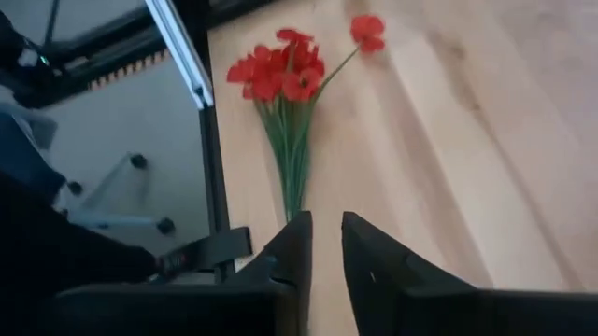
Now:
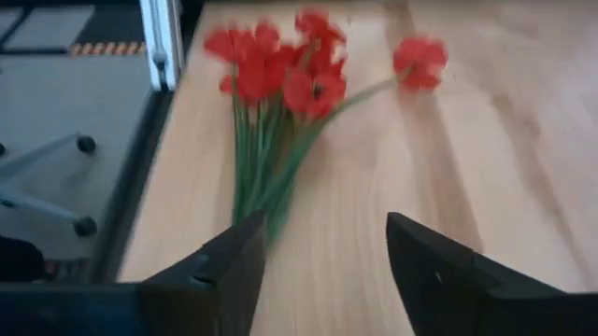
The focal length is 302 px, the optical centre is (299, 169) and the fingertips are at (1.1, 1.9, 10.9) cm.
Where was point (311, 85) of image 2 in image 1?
[299, 80]
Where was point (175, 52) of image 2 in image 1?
[204, 79]
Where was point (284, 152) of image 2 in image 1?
[296, 124]
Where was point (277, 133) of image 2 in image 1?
[288, 114]
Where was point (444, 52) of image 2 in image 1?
[381, 22]
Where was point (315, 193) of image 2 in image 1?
[323, 147]
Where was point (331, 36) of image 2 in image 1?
[303, 39]
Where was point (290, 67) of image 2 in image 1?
[283, 73]
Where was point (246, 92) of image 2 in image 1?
[261, 96]
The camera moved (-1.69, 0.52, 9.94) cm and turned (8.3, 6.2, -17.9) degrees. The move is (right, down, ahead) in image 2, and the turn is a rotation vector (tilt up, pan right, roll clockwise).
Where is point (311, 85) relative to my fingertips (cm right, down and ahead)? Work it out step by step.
In image 1: (299, 80)
Lens distortion: small
With the camera's turn undone = (299, 80) rotated by (-8.3, -6.2, 17.9) degrees = (287, 124)
Parallax in y = 124 − 85 = 39 px
Pixels from centre = 124 − 169 = -45 px
Depth = (focal length × move down − pixels from centre × move ahead) ÷ parallax = (302 × 0.52 − (-45) × 9.94) ÷ 39 = (157.04 − (-447.3)) ÷ 39 = 604.34 ÷ 39 = 15.5 cm
Right of the camera = (x − centre x) × depth ÷ focal length = (311 − 299) × 15.5 ÷ 302 = 0.6 cm
Down from the camera = (y − centre y) × depth ÷ focal length = (85 − 169) × 15.5 ÷ 302 = -4.3 cm
From the fingertips = (right, down, depth) − fingertips = (0.6, -4.3, 15.5) − (1.1, 1.9, 10.9) = (-0.5, -6.2, 4.6) cm
Would closing now pinch that exact spot? no
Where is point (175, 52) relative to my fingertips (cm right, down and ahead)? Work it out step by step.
In image 1: (204, 79)
Lens distortion: small
With the camera's turn undone = (204, 79) rotated by (-8.3, -6.2, 17.9) degrees = (198, 93)
Parallax in y = 93 − 52 = 41 px
Pixels from centre = 93 − 169 = -76 px
Depth = (focal length × move down − pixels from centre × move ahead) ÷ parallax = (302 × 0.52 − (-76) × 9.94) ÷ 41 = (157.04 − (-755.44)) ÷ 41 = 912.48 ÷ 41 = 22.3 cm
Right of the camera = (x − centre x) × depth ÷ focal length = (175 − 299) × 22.3 ÷ 302 = -9.2 cm
Down from the camera = (y − centre y) × depth ÷ focal length = (52 − 169) × 22.3 ÷ 302 = -8.6 cm
From the fingertips = (right, down, depth) − fingertips = (-9.2, -8.6, 22.3) − (1.1, 1.9, 10.9) = (-10.3, -10.5, 11.4) cm
Would closing now pinch that exact spot? no
